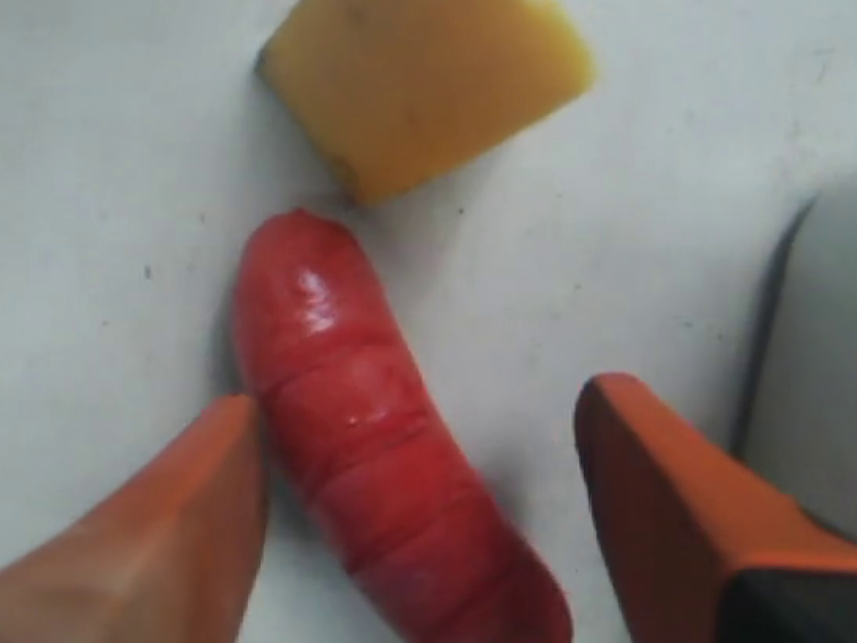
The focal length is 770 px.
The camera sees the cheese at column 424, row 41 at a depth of 9.8 centimeters.
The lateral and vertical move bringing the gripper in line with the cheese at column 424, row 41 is 0.2 centimeters left and 6.2 centimeters up.
